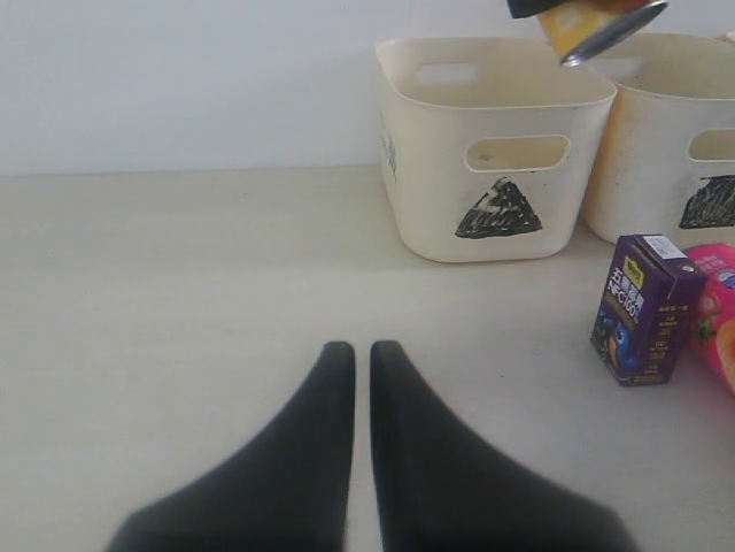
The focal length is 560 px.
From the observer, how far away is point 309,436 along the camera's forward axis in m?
0.078

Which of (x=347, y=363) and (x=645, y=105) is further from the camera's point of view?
(x=645, y=105)

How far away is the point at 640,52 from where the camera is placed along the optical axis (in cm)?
65.5

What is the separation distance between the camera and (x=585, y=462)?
327 millimetres

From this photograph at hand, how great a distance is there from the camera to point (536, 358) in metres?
0.400

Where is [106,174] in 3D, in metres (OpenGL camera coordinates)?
(-0.308, 0.091, -0.680)

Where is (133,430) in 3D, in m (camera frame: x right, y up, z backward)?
(-0.142, -0.110, -0.350)

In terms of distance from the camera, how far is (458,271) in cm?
49.4

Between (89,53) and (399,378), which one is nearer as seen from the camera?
(399,378)

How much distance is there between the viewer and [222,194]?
0.631 meters

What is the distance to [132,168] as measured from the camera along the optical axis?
67.8 cm

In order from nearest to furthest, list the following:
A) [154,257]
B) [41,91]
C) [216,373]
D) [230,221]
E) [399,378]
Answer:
[399,378] < [216,373] < [154,257] < [230,221] < [41,91]

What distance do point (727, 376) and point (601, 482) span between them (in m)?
0.098

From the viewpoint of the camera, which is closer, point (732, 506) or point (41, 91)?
point (732, 506)

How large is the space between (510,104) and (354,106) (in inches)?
7.04

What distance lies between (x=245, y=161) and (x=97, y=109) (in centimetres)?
16.9

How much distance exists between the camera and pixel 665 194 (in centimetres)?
47.4

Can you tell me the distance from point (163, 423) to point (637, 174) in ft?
1.346

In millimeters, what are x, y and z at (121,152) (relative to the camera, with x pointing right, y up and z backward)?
(-285, 115, -666)

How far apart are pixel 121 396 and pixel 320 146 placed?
39.5cm

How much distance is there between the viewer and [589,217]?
53.7 centimetres

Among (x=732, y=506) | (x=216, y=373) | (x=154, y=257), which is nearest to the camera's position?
(x=732, y=506)

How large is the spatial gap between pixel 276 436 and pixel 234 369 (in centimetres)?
33.0
